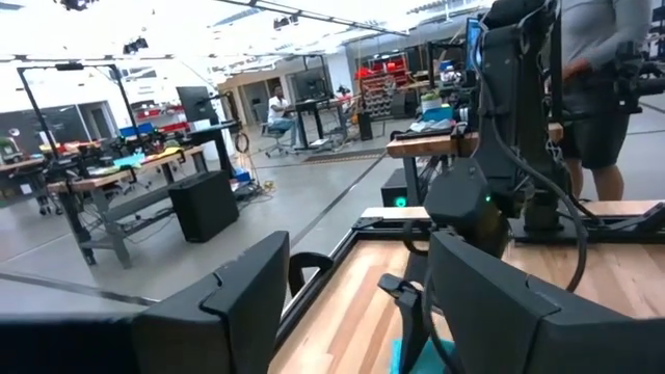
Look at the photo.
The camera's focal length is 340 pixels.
Please estimate how far pixel (134,151) lies from pixel (283,122). Give it in meters.
Answer: 2.46 m
How much distance separates the camera from pixel (384,210)? Give it in meters.
Answer: 0.87 m
What's the depth of pixel (248,65) in this frame? Give it in meters.
Answer: 5.45 m
